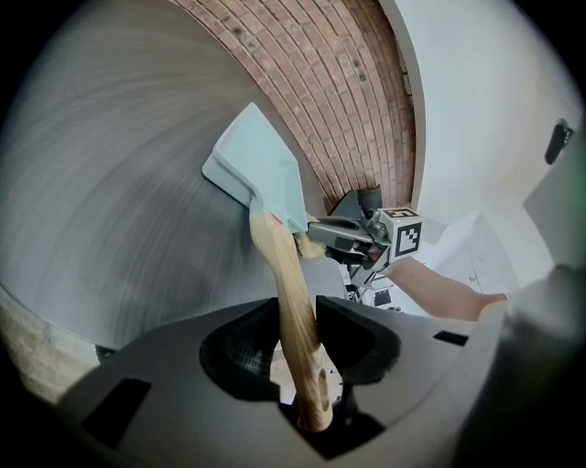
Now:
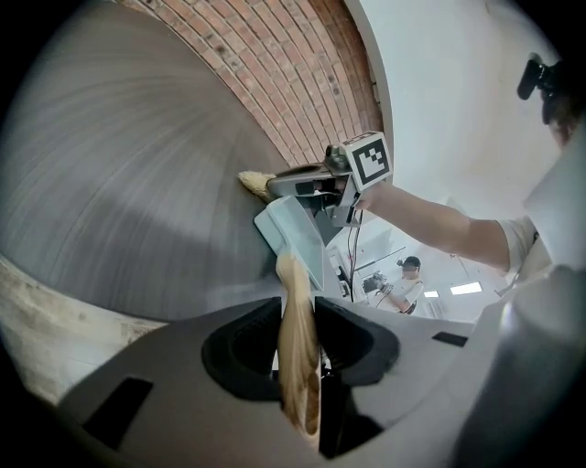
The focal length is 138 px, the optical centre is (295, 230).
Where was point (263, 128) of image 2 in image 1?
[279, 113]
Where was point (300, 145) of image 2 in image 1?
[320, 135]
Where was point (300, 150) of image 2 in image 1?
[320, 140]
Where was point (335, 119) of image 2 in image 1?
[361, 108]
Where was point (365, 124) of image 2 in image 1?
[395, 118]
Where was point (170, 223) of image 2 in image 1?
moved
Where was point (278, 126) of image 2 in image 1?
[297, 112]
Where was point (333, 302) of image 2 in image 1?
on the gripper
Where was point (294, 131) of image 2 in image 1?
[314, 118]
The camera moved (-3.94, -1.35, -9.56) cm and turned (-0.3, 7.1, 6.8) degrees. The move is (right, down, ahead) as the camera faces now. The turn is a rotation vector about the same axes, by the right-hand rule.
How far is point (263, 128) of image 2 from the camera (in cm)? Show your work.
Same point in image 1: (279, 113)
Lens distortion: too large to triangulate
Depth by eye ≈ 61.3 cm
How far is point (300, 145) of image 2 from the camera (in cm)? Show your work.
Same point in image 1: (320, 135)
Lens distortion: too large to triangulate
Depth by eye ≈ 73.8 cm
